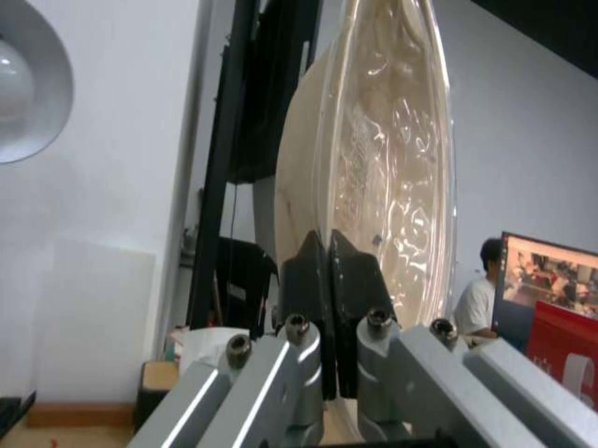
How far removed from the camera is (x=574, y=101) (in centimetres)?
351.5

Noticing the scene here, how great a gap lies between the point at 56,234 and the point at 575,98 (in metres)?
4.865

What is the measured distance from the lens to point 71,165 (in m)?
0.512

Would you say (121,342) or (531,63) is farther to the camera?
(531,63)

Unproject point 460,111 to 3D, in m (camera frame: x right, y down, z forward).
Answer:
(1.693, -0.902, 3.147)

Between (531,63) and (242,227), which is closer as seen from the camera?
(242,227)

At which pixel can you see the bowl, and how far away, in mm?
[374, 156], 192 mm

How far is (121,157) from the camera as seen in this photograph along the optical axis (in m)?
0.537

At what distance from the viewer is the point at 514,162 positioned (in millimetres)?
3358

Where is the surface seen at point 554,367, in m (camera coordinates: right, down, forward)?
(0.379, 0.157, 0.445)

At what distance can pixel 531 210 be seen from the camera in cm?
343.0

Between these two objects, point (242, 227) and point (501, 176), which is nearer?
point (242, 227)

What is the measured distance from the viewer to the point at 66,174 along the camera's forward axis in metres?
0.511

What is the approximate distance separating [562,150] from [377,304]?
182.79 inches

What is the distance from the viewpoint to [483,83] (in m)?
3.235

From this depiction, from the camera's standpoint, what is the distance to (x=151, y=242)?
1.837ft

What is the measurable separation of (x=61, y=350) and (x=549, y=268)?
177.1 centimetres

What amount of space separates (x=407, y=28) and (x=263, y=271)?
6.471 ft
